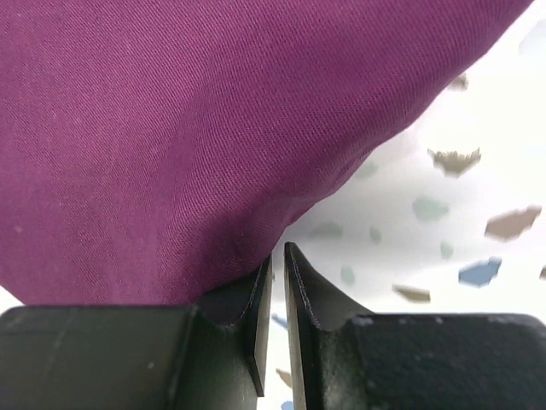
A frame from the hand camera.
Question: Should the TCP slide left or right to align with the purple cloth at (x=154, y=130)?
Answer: left

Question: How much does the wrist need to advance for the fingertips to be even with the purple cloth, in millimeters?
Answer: about 24 millimetres

